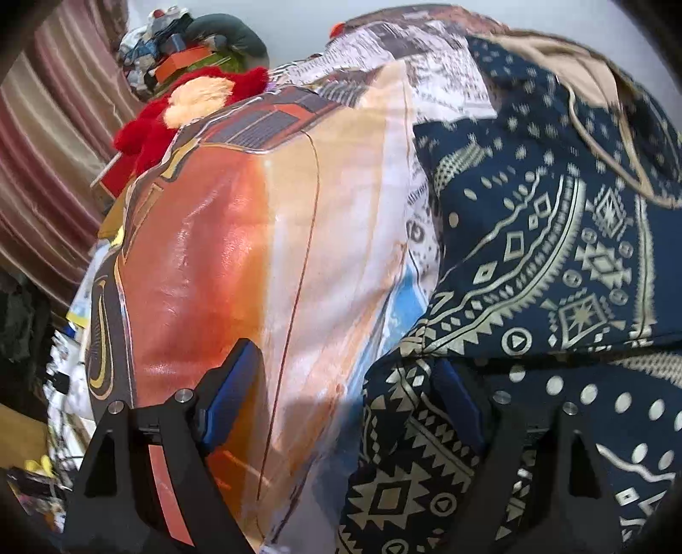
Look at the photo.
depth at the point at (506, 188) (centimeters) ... 13.6
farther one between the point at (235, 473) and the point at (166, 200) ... point at (166, 200)
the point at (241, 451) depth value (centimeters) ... 9.4
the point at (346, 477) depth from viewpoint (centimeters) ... 9.8
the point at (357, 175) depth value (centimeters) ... 14.7
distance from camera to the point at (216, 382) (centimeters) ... 7.7
